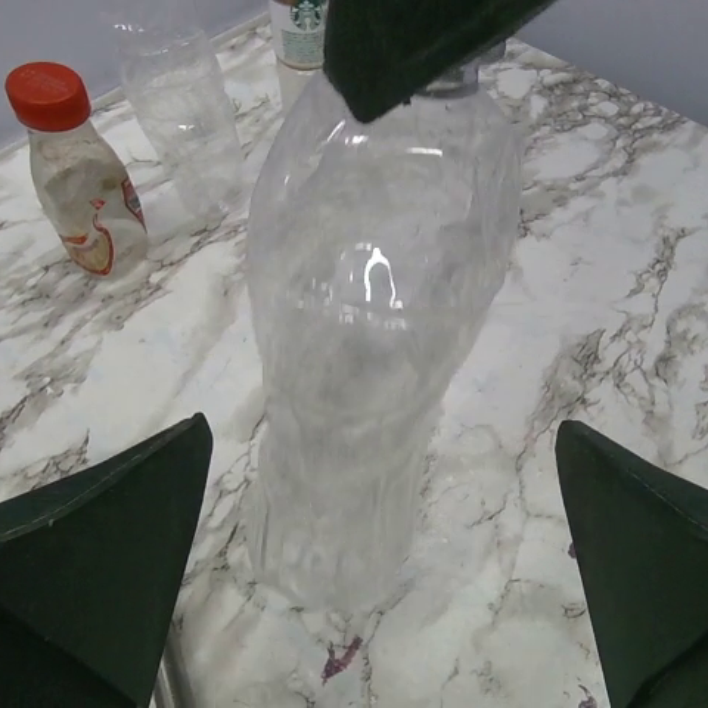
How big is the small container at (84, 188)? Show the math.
Real span ~ 14.9 cm
Edges: (24, 65), (124, 272)
Span in the image = sqrt((124 - 24)**2 + (272 - 65)**2) = 230 px
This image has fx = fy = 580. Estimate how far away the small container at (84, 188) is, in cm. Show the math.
Distance from the camera = focal length * real span / span in the image = 580 * 14.9 / 230 = 37.6 cm
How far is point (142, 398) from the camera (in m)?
0.383
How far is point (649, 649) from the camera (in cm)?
9.4
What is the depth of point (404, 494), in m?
0.357
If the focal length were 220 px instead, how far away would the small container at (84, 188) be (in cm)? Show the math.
Distance from the camera = focal length * real span / span in the image = 220 * 14.9 / 230 = 14.3 cm
